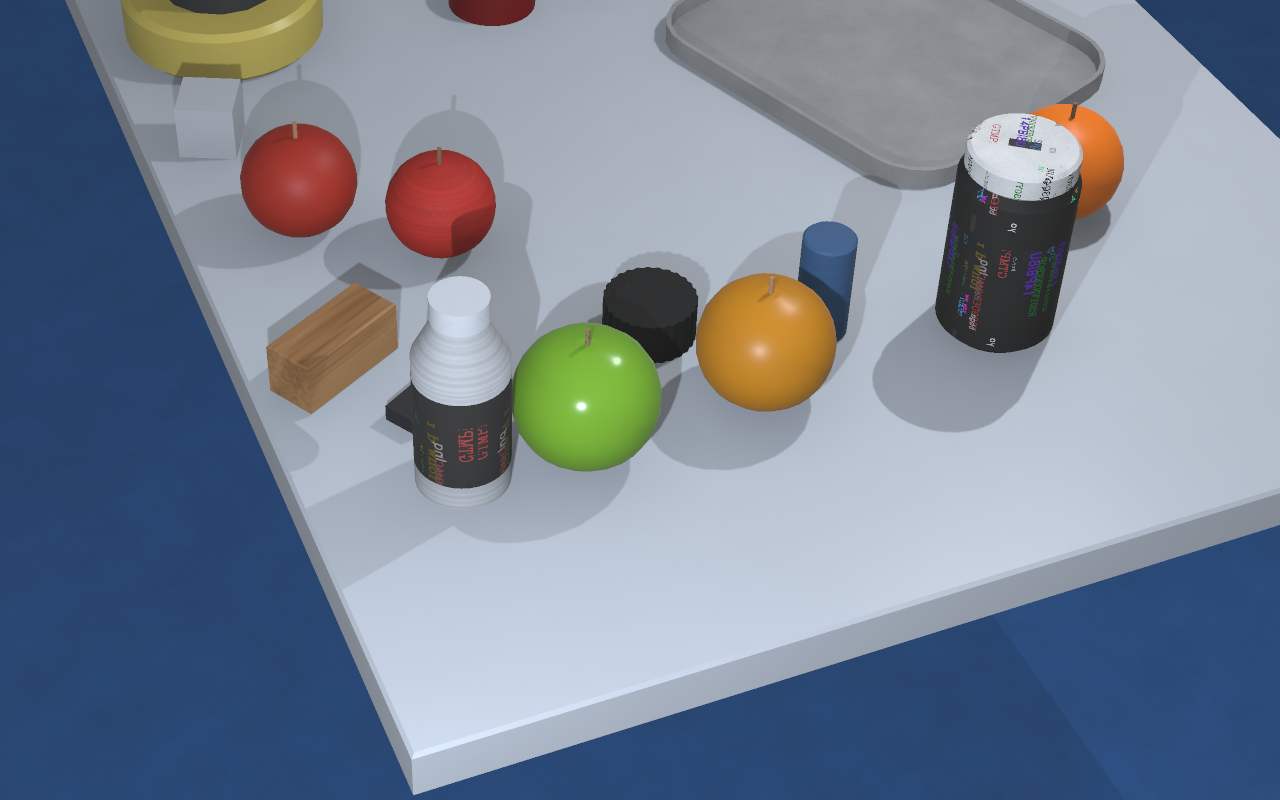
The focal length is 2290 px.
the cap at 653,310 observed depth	1.23 m.
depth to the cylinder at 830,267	1.21 m.
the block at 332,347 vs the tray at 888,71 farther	The tray.
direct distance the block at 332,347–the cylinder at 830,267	0.27 m.
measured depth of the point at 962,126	1.40 m.
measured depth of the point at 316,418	1.19 m.
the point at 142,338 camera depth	2.39 m.
